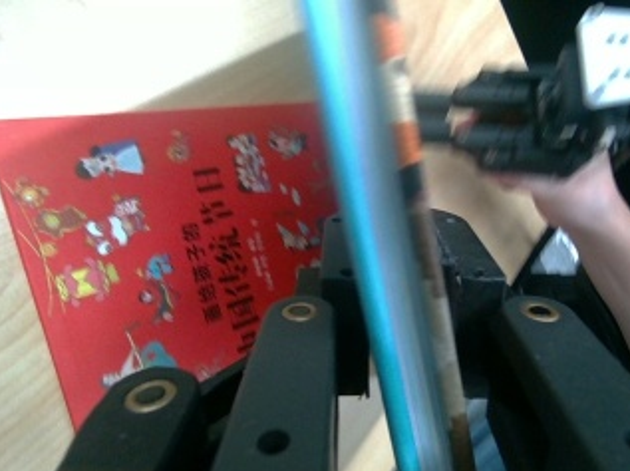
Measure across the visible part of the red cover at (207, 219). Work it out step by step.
Physical size ≈ 16.9 cm
Edge pixels: (28, 275), (328, 182)
Size in the image = √((328 - 28)² + (275 - 182)²) = 314 px
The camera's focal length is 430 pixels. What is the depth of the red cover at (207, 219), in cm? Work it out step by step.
Distance = focal length · physical size / size in the image = 430 · 16.9 / 314 = 23.1 cm
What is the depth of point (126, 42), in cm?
22.8
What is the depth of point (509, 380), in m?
0.072
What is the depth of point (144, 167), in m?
0.218
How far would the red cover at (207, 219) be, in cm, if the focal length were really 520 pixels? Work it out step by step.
Distance = focal length · physical size / size in the image = 520 · 16.9 / 314 = 28.0 cm
